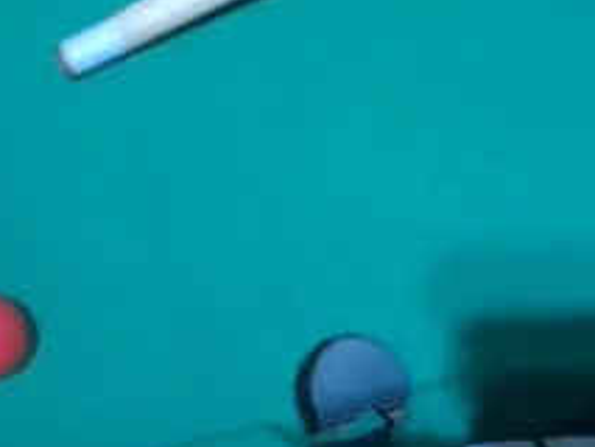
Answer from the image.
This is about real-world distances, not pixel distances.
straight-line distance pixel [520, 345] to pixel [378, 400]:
46 mm
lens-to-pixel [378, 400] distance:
382 mm
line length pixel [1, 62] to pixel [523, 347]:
178 mm
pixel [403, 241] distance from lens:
379 mm
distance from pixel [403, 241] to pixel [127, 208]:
83 mm
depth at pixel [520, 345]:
381 mm
